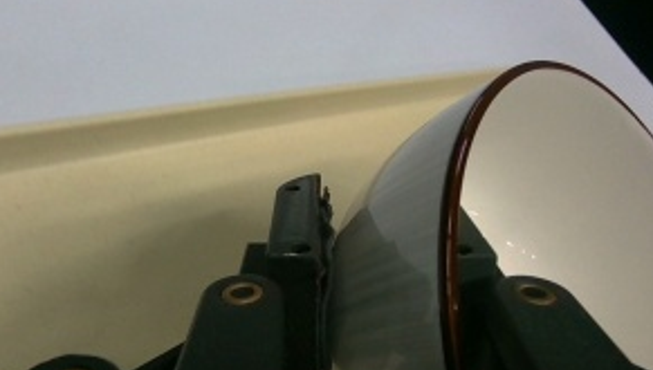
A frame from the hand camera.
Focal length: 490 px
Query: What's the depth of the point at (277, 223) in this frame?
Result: Roughly 9.3 cm.
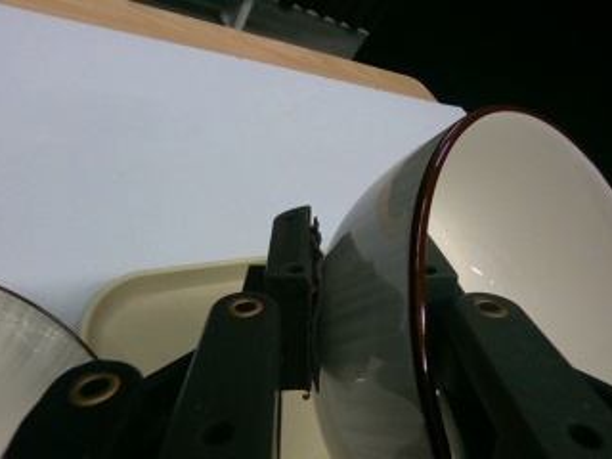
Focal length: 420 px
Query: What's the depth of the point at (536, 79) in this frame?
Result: Roughly 107.9 cm.
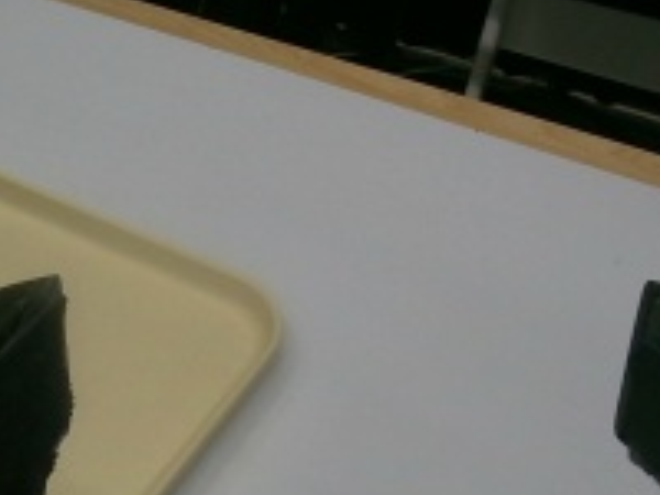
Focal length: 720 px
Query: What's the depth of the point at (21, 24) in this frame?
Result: Roughly 51.3 cm.
